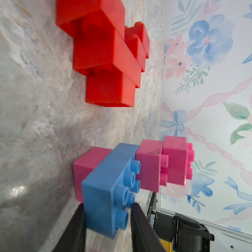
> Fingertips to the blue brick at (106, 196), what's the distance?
0.029m.
